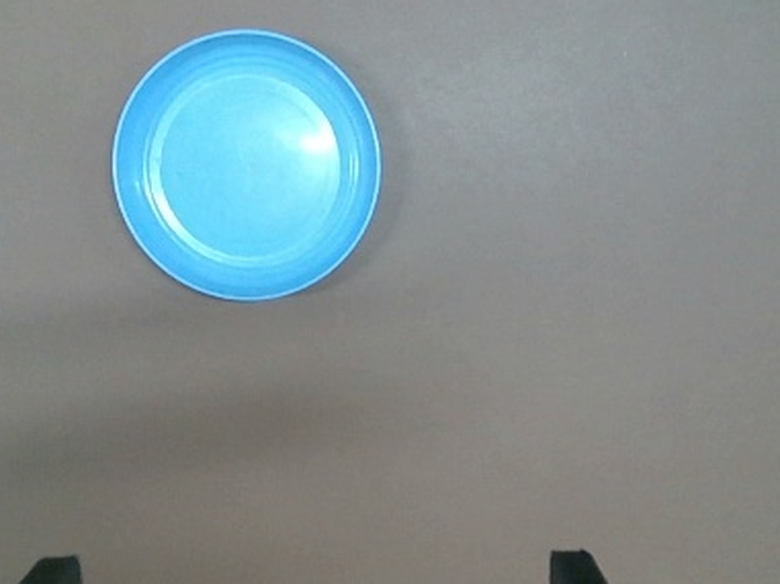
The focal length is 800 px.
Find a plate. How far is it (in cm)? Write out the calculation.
Position in the image: (248, 160)
Edge pixels: (246, 31), (246, 300)
Size in pixels = 300 - 31 = 269 px
Actual size ≈ 19.7 cm
Distance = focal length * actual size / size in pixels = 800 * 19.7 / 269 = 58.6 cm
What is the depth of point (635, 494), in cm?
63.1
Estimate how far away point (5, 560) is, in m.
0.637
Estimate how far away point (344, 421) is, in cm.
62.4
